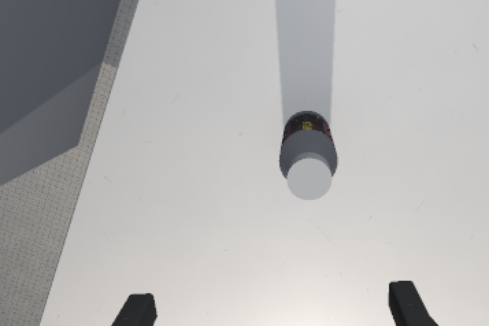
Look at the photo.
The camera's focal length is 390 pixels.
Given the gripper's current pointing direction, how far ahead of the fingertips is the bottle (cm)? roughly 11.9 cm
How far does the TCP still need to travel forward to reach the level of the spot at pixel x=97, y=315 (cm)? roughly 24.3 cm
If I wanted my jaws lined up with the bottle, how far would I slide sideways (cm)? right 1.9 cm
I need to line up with the spot at pixel x=97, y=315. How far sideways (cm)? left 21.2 cm
